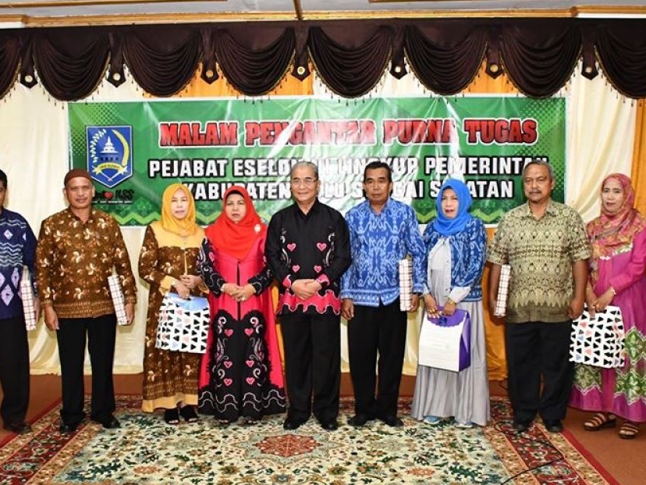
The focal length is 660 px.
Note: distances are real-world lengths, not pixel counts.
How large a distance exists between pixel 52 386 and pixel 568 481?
3628 millimetres

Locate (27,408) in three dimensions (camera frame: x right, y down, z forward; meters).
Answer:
(-1.81, 1.01, 3.96)

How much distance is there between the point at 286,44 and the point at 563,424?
3.29 metres

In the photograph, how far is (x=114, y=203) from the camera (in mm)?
5220

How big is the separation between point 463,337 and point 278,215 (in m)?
1.27

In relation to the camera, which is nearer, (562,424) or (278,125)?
(562,424)

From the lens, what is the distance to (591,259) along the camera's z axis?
3937 mm

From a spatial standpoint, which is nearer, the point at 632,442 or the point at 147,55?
the point at 632,442

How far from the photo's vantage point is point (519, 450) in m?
3.62

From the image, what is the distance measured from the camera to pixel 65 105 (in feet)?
17.1

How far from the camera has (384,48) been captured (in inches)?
200

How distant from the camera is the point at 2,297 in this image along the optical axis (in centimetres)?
364

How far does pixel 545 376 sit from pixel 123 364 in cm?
325

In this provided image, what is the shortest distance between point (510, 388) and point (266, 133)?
8.69ft

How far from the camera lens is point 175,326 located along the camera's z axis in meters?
3.77

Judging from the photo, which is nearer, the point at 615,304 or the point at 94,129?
the point at 615,304

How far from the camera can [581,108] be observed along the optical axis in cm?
527

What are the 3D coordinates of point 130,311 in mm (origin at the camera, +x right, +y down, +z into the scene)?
(-1131, 403, 3843)

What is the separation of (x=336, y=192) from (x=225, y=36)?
4.83ft

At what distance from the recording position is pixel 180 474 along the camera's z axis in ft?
10.7

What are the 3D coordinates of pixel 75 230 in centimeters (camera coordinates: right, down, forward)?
(-141, -7, 372)
